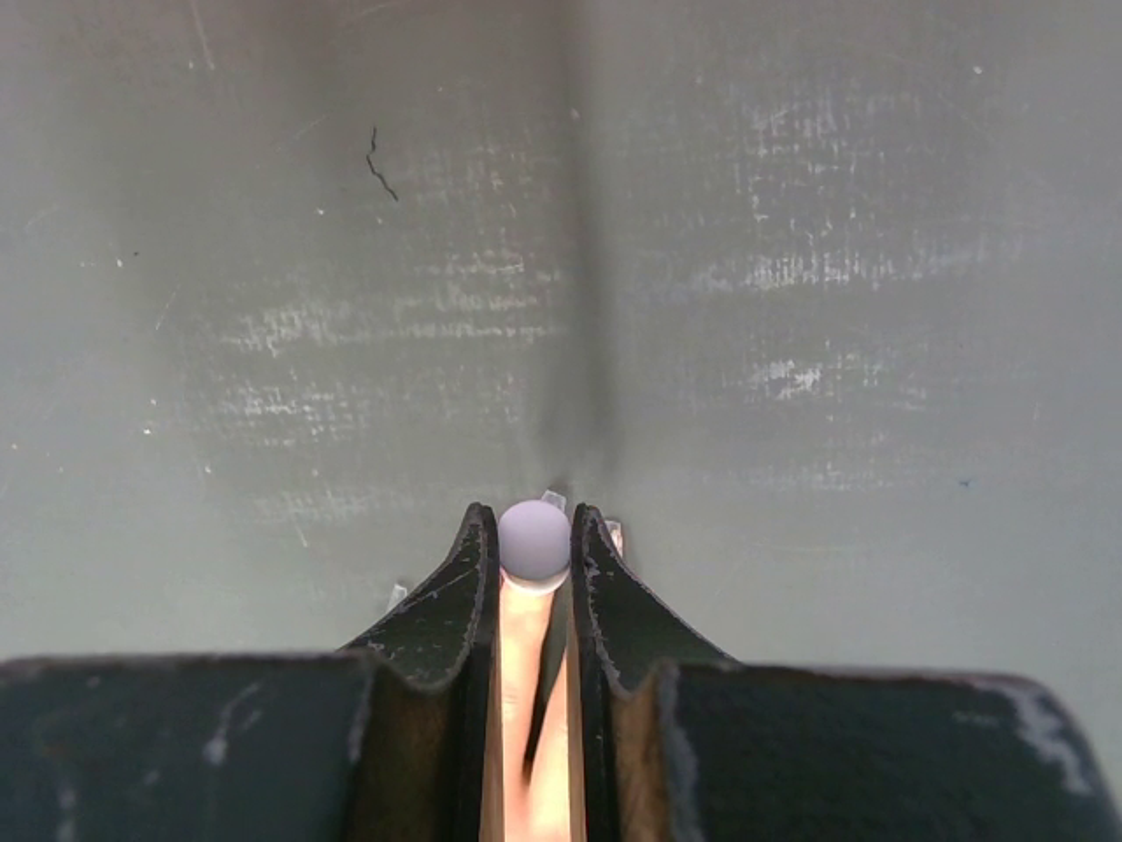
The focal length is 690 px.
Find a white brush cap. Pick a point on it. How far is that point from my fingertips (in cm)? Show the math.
Where the fingertips would meet: at (543, 520), depth ≈ 14.9 cm
White brush cap: at (535, 527), depth ≈ 13.0 cm
Forward = object depth - fingertip depth = 13.0 - 14.9 = -1.9 cm
Right of the fingertips ≈ -0.1 cm
Down from the fingertips ≈ -0.1 cm
Total distance = sqrt(forward^2 + right^2 + down^2) = sqrt((-1.9)^2 + (-0.1)^2 + (-0.1)^2) = 1.9 cm
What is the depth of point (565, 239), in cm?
16.3
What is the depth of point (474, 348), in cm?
17.6
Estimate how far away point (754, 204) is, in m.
0.16
